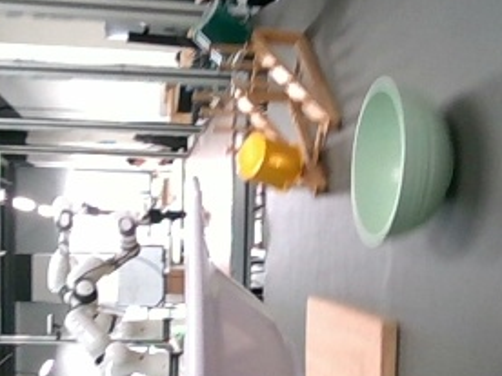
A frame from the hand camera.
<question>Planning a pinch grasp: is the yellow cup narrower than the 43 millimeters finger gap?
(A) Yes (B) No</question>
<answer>B</answer>
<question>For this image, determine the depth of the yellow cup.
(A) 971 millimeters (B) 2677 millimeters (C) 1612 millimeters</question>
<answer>A</answer>
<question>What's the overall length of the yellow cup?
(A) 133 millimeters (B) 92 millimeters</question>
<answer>B</answer>
